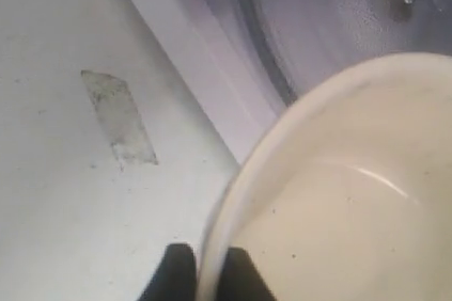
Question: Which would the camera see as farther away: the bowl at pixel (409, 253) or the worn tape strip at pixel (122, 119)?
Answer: worn tape strip

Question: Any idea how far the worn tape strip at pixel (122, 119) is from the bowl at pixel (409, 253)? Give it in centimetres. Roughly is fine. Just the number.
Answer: 15

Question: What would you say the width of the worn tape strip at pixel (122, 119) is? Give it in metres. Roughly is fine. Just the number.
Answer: 0.02

